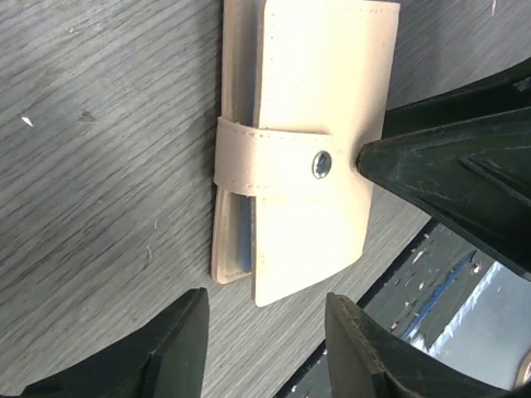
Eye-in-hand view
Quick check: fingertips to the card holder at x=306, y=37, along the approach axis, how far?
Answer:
6.0 centimeters
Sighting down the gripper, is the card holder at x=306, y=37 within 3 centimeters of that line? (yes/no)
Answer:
no
